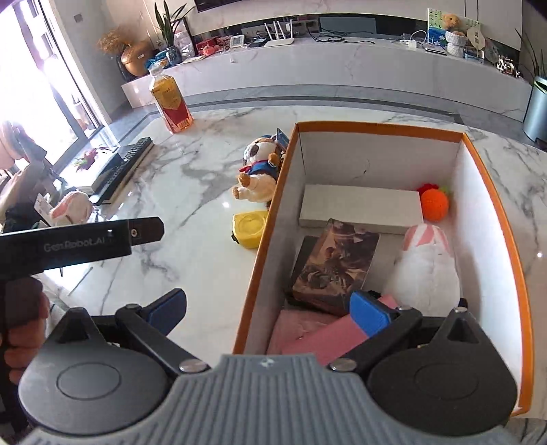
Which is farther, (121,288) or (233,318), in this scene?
(121,288)

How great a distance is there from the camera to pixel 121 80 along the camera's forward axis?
6.460ft

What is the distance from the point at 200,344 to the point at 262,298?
13.4 centimetres

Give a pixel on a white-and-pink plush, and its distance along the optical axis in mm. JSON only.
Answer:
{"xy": [427, 266], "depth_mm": 192}

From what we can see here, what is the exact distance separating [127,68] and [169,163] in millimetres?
2122

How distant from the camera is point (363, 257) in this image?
0.736 ft

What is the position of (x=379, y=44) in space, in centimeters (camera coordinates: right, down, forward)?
(66.6, -112.5, 114.3)

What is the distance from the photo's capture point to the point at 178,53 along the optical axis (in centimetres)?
164.8

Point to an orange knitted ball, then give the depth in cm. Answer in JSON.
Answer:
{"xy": [434, 204], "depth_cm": 27.0}

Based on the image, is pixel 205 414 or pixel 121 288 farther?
pixel 121 288

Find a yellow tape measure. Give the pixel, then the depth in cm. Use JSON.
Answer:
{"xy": [250, 227], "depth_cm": 32.5}

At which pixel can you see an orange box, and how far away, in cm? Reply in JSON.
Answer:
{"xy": [372, 127], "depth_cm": 26.2}

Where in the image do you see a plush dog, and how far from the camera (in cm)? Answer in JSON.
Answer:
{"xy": [260, 171], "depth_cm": 34.3}

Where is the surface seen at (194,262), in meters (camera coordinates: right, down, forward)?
(-0.102, 0.042, 0.336)

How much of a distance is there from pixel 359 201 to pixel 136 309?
274 mm

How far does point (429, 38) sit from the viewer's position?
1.058 m

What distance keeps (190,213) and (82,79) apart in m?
2.507

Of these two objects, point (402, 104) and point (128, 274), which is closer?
point (128, 274)

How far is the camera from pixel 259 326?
0.184 m

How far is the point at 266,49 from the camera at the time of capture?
138.4cm

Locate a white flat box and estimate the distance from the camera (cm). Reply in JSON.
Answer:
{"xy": [358, 209], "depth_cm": 29.1}

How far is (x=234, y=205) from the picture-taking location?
382 mm

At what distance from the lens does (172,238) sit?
1.216 ft
